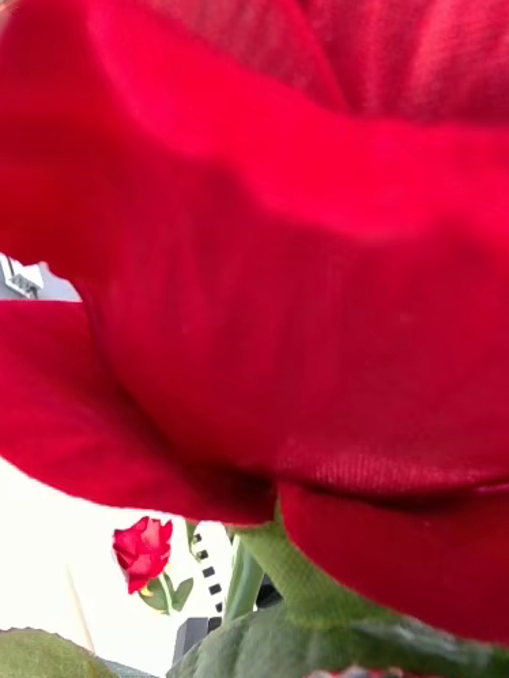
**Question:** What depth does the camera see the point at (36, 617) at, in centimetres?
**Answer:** The camera is 47.1 centimetres from the point at (36, 617).

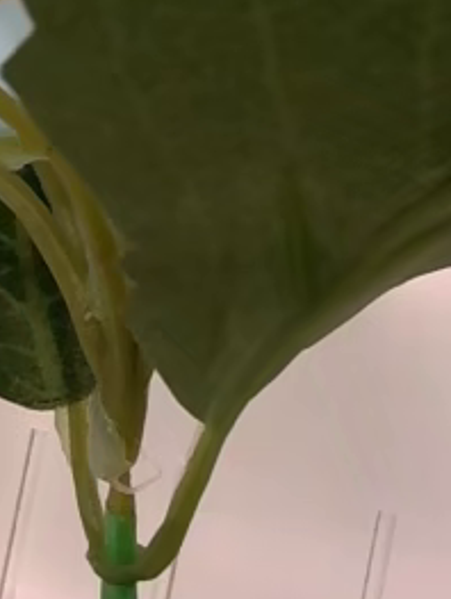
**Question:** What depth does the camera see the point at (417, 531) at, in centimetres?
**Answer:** The camera is 27.5 centimetres from the point at (417, 531).

